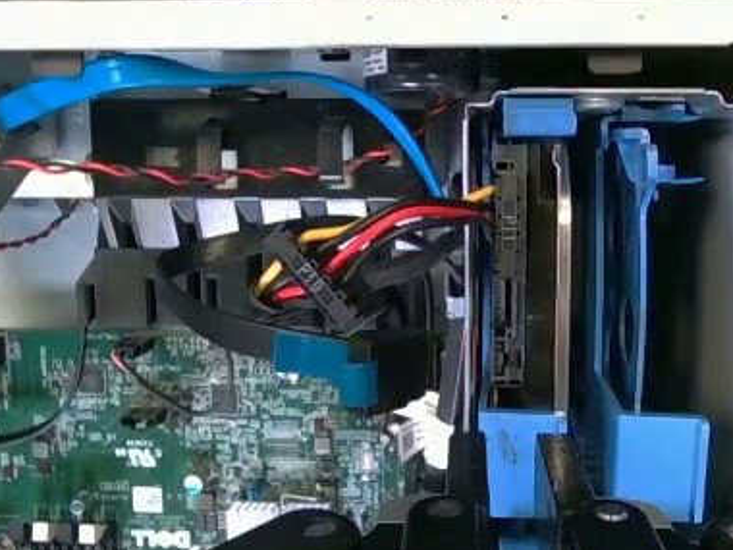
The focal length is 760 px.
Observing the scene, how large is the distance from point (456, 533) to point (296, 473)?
0.25 meters

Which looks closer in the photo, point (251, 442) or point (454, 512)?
point (454, 512)

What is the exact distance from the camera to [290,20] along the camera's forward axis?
6.35 inches

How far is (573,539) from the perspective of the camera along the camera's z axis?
0.10m

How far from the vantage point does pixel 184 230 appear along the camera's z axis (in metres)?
0.25

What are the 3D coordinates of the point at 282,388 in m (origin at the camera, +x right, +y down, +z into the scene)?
(-0.035, 0.049, 0.336)

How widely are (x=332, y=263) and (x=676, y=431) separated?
0.307 feet

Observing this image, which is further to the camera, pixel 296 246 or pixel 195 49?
pixel 195 49

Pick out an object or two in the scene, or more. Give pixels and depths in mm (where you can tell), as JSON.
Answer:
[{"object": "disk", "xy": [531, 259], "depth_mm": 178}, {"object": "blue cable", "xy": [168, 78]}]

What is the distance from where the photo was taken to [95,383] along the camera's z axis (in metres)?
0.35

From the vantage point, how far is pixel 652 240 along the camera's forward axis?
0.679 feet

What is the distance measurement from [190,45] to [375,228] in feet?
0.20

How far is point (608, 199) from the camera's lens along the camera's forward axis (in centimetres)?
20.9

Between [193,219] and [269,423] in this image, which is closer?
[193,219]

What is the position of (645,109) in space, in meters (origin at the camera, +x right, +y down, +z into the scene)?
(0.069, -0.041, 0.181)

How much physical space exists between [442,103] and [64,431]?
0.24 meters

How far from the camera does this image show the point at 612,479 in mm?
183

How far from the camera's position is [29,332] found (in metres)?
0.35
